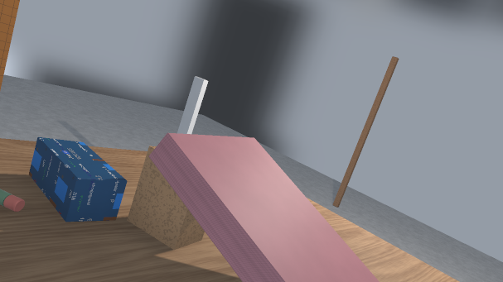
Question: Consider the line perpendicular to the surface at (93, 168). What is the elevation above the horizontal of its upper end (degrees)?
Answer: 90 degrees.

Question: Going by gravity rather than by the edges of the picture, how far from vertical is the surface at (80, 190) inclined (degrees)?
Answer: 0 degrees.

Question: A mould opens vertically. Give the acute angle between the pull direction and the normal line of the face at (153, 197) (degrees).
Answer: 90 degrees.

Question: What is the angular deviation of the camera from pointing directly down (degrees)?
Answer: 81 degrees.

